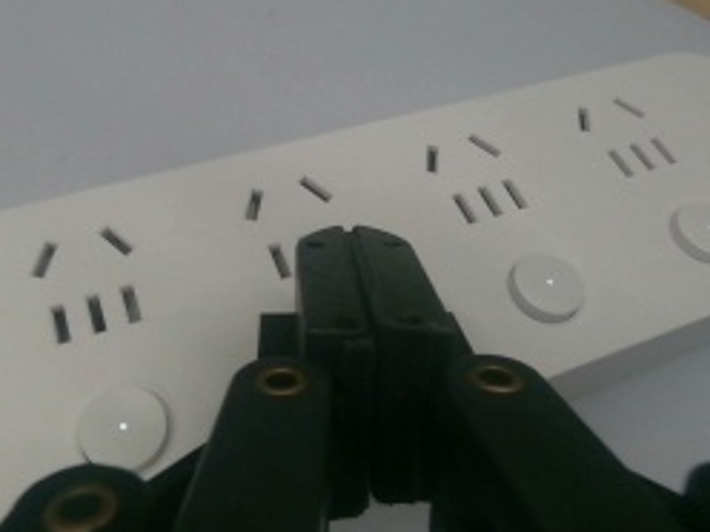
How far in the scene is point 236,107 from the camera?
0.592ft

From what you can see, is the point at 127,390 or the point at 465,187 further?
the point at 465,187

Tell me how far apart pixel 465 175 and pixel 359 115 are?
0.193ft

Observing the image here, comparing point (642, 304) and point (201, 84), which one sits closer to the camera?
point (642, 304)

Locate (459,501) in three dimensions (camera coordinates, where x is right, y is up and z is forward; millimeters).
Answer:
(11, -26, 71)

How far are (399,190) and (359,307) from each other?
0.195 feet

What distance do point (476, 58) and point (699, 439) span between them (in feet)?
0.42

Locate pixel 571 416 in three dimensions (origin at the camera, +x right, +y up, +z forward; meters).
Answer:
(0.022, -0.015, 0.067)

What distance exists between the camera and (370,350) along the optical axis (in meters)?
0.07

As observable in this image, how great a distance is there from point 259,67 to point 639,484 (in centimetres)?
16.5

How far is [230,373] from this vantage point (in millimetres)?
107

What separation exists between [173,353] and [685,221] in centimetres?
11.0

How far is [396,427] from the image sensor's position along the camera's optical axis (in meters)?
0.08

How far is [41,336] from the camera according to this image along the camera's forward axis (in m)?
0.10

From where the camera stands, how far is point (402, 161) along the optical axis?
138mm

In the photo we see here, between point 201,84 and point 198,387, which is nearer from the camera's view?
point 198,387

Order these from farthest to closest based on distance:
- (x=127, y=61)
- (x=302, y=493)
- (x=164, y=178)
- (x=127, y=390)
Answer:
1. (x=127, y=61)
2. (x=164, y=178)
3. (x=127, y=390)
4. (x=302, y=493)

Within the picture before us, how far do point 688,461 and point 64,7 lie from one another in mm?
215

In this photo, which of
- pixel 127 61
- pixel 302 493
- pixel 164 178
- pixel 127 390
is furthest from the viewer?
pixel 127 61

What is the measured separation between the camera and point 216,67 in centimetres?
18.7

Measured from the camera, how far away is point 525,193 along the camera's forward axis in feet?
0.46

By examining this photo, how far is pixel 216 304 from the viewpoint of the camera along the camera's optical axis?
11.3 centimetres

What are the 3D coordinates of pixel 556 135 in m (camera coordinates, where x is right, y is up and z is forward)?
(0.047, 0.031, 0.150)
